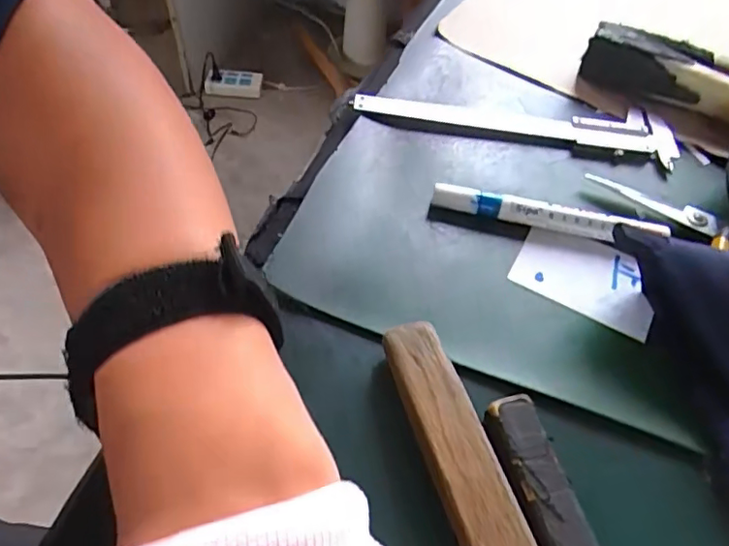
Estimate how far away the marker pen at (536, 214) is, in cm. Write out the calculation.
Opposite edges: (433, 189), (668, 236)
True size across the view ≈ 14.9 cm
Size in the image = √((668 − 433)² + (236 − 189)²) = 240 px
Focal length ≈ 570 px
Distance = focal length × true size ÷ size in the image = 570 × 14.9 ÷ 240 = 35.4 cm
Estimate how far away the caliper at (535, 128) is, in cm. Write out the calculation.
Opposite edges: (356, 95), (678, 149)
True size across the view ≈ 23.7 cm
Size in the image = √((678 − 356)² + (149 − 95)²) = 326 px
Distance = focal length × true size ÷ size in the image = 570 × 23.7 ÷ 326 = 41.4 cm
